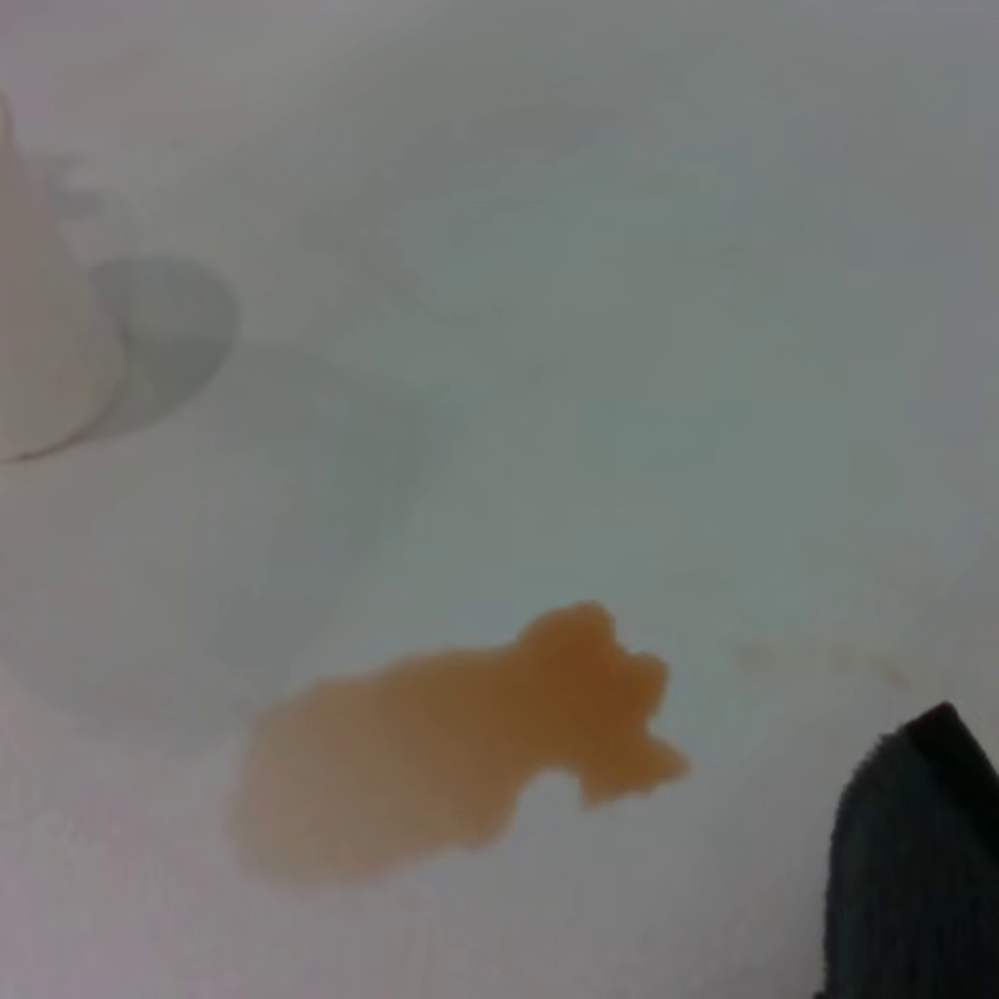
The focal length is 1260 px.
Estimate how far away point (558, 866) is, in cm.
25.0
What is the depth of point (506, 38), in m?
0.415
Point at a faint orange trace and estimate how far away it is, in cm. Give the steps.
Position in the image: (390, 769)
Opposite edges: (231, 816), (665, 683)
Span in the image = √((665 - 231)² + (816 - 683)²) = 454 px
Real span ≈ 9.6 cm
Depth = focal length · real span / span in the image = 1260 · 9.6 / 454 = 26.6 cm
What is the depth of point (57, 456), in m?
0.338
